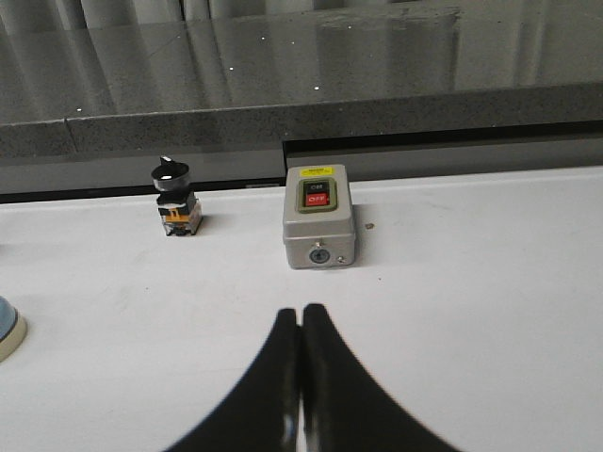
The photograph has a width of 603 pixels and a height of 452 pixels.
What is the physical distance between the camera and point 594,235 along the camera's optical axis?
0.40 meters

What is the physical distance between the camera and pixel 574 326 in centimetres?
31.7

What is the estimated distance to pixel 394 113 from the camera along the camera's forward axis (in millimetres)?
466

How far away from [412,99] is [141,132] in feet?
0.91

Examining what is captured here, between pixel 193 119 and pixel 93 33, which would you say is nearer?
pixel 193 119

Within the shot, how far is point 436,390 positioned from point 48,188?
47.1cm

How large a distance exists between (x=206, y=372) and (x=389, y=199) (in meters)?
0.26

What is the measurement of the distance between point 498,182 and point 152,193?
383 mm

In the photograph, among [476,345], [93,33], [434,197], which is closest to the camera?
[476,345]

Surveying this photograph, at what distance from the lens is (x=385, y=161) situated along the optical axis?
1.673 feet

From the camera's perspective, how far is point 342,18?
87.8cm

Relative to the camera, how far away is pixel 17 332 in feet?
1.13

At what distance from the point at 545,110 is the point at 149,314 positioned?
0.41 metres

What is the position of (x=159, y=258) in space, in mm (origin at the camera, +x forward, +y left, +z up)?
(426, 127, -40)

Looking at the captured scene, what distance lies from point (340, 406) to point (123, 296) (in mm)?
351

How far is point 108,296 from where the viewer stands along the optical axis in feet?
1.27

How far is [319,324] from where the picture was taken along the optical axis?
0.330 feet

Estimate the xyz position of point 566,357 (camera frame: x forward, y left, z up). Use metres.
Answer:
(0.295, -0.169, -0.090)

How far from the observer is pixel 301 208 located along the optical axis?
37.9 centimetres

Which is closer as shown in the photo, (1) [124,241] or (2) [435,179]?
(1) [124,241]

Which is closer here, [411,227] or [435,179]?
[411,227]

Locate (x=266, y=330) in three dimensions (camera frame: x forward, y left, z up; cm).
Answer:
(33.9, 2.4, -8.4)

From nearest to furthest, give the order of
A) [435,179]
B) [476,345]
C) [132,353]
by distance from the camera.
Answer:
[476,345], [132,353], [435,179]
